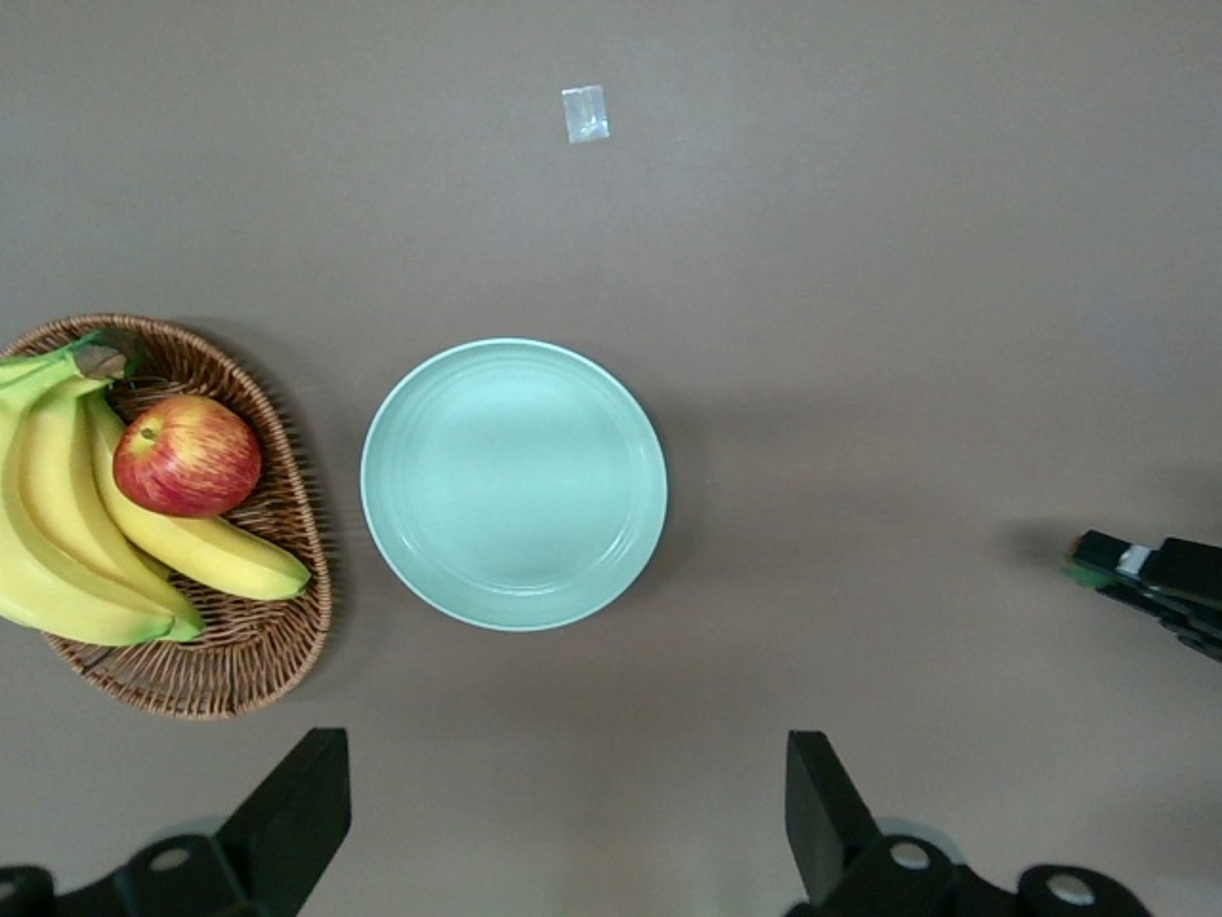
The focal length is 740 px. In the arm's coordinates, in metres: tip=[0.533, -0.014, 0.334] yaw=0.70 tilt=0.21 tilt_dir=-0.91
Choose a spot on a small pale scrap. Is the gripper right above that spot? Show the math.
Small pale scrap: pixel (583, 104)
Where the gripper would land: (605, 414)
Gap right in the picture ≈ -0.010 m
Gap up in the picture ≈ 0.188 m
Picture right, in the arm's axes = (cos(yaw), sin(yaw)) = (cos(0.70), sin(0.70)) = (0.765, 0.644)
Picture up, in the arm's axes = (-sin(yaw), cos(yaw)) = (-0.644, 0.765)
Move = gap right × picture right + gap up × picture up = -0.010 × (0.765, 0.644) + 0.188 × (-0.644, 0.765) = (-0.129, 0.137) m
New position = tip + move = (0.533, -0.014) + (-0.129, 0.137) = (0.404, 0.123) m
Length of the move = √((-0.129)² + 0.137²) = 0.188 m
Lined up (within 0.02 m)? 0.188 ≥ 0.02, so no
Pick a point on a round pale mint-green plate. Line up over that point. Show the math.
Round pale mint-green plate: pixel (516, 467)
Where the gripper would land: (605, 414)
Gap right in the picture ≈ -0.060 m
Gap up in the picture ≈ -0.036 m
Picture right, in the arm's axes = (cos(yaw), sin(yaw)) = (cos(0.70), sin(0.70)) = (0.765, 0.644)
Picture up, in the arm's axes = (-sin(yaw), cos(yaw)) = (-0.644, 0.765)
Move = gap right × picture right + gap up × picture up = -0.060 × (0.765, 0.644) + (-0.036) × (-0.644, 0.765) = (-0.023, -0.066) m
New position = tip + move = (0.533, -0.014) + (-0.023, -0.066) = (0.510, -0.080) m
Length of the move = √((-0.023)² + (-0.066)²) = 0.070 m
Already lined up (within 0.02 m)? 0.070 ≥ 0.02, so no
